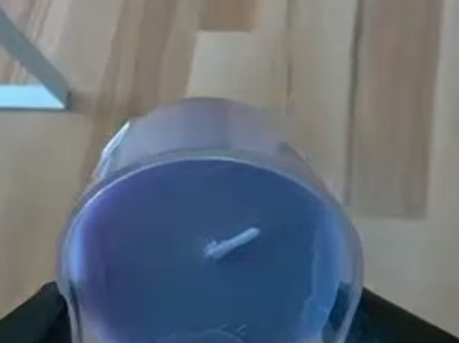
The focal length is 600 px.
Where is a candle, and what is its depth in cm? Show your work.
Position in the image: (211, 253)
Edges: (59, 263), (358, 263)
Size in pixels = 358 − 59 = 299 px
Real size ≈ 4.7 cm
Depth = focal length × real size / size in pixels = 600 × 4.7 / 299 = 9.4 cm
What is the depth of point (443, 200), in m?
0.29
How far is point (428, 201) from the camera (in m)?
0.30
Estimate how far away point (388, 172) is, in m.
0.31
